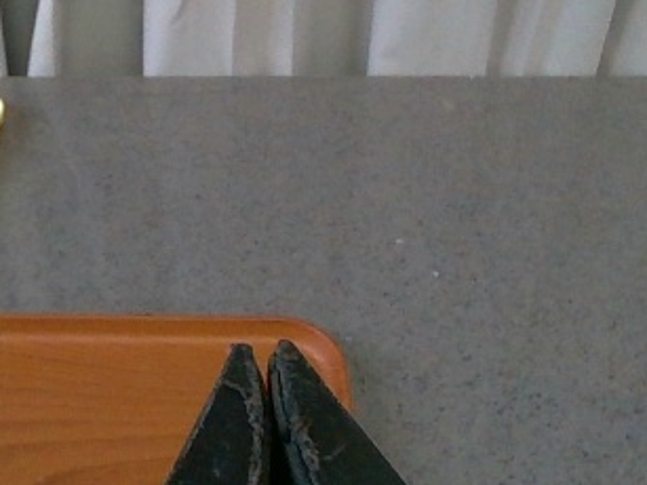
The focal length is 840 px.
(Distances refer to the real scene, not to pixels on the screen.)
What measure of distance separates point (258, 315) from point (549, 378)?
15.1cm

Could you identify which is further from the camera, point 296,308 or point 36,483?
point 296,308

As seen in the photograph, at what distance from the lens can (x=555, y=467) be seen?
15.89 inches

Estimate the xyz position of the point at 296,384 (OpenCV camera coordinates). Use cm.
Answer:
(-0.3, 1.5, 9.0)

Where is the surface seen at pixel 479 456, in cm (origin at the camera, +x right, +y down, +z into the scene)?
(6.9, 9.7, 40.4)

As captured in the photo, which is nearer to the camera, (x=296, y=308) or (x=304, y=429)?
(x=304, y=429)

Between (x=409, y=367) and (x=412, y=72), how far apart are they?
12.64 inches

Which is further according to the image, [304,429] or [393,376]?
[393,376]

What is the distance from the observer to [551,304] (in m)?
0.492

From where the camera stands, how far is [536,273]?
20.17 inches

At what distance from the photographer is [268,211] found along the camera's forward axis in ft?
1.773

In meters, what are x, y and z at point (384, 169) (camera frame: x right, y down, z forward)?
(0.041, -0.051, 0.588)

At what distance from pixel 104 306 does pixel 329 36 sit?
331 millimetres

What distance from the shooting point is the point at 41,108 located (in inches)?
24.56

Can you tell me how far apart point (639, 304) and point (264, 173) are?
0.241 meters

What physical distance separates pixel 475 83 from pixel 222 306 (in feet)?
1.102

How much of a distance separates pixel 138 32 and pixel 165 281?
0.283 meters

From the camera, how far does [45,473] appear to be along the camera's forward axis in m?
0.368

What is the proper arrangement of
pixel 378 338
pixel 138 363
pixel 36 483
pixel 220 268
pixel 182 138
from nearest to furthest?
pixel 36 483 → pixel 138 363 → pixel 378 338 → pixel 220 268 → pixel 182 138

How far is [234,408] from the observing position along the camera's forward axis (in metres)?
0.085

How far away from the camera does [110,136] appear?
600mm

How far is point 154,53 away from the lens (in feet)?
2.163

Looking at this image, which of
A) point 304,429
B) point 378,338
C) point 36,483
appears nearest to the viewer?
point 304,429
